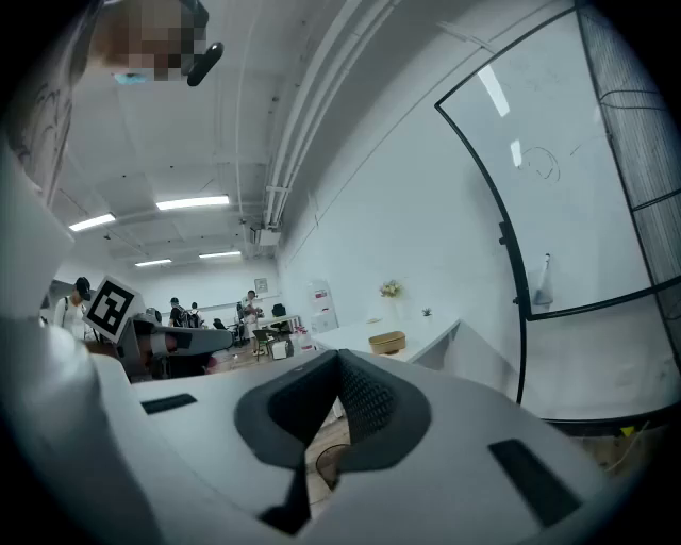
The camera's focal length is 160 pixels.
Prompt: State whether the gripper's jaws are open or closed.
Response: Partly open, holding nothing

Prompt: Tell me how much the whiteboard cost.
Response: Can't tell from the photo

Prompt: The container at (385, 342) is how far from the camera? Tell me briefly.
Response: Looks like 26.3 inches.

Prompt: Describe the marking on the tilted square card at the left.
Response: A black and white fiducial-style pattern

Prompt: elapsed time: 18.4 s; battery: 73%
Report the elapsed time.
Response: The elapsed time is 18.4 s.

